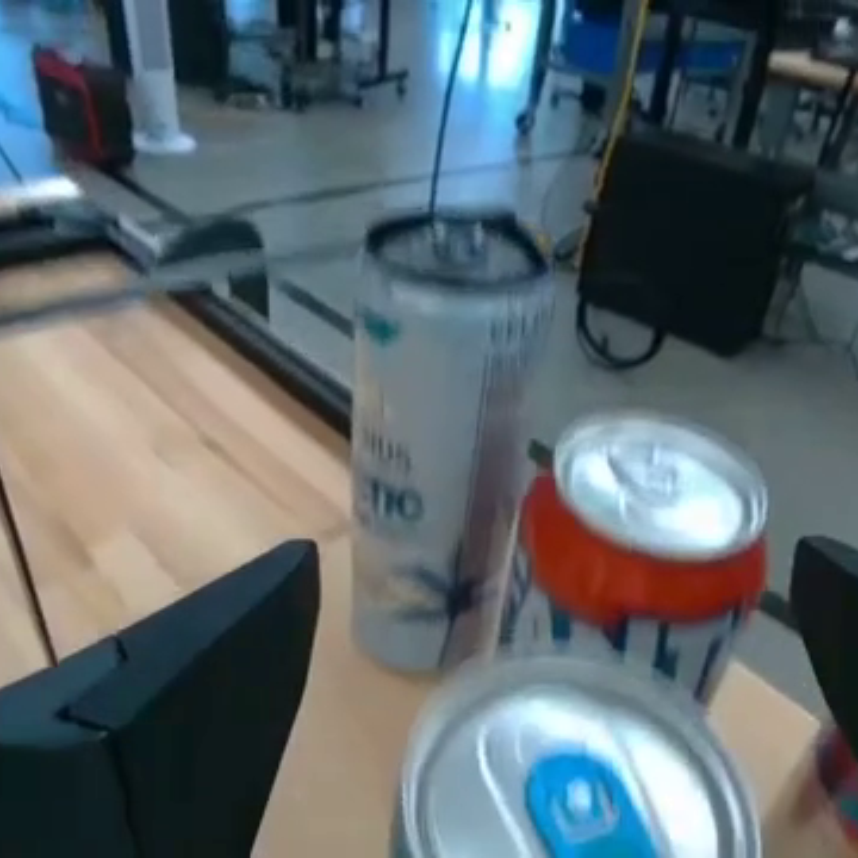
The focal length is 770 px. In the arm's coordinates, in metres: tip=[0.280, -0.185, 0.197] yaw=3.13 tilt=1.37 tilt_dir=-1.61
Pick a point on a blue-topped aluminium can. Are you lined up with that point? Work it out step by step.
Blue-topped aluminium can: pixel (568, 775)
Going straight down, the gripper lands at: (536, 709)
Gap right in the picture ≈ 0.004 m
Gap up in the picture ≈ -0.013 m
Picture right, in the arm's axes = (cos(yaw), sin(yaw)) = (cos(3.13), sin(3.13)) = (-1.000, 0.012)
Picture up, in the arm's axes = (-sin(yaw), cos(yaw)) = (-0.012, -1.000)
Move = gap right × picture right + gap up × picture up = 0.004 × (-1.000, 0.012) + (-0.013) × (-0.012, -1.000) = (-0.004, 0.013) m
New position = tip + move = (0.280, -0.185) + (-0.004, 0.013) = (0.276, -0.172) m
Length of the move = √((-0.004)² + 0.013²) = 0.014 m
Lined up (within 0.02 m)? 0.014 < 0.02, so yes
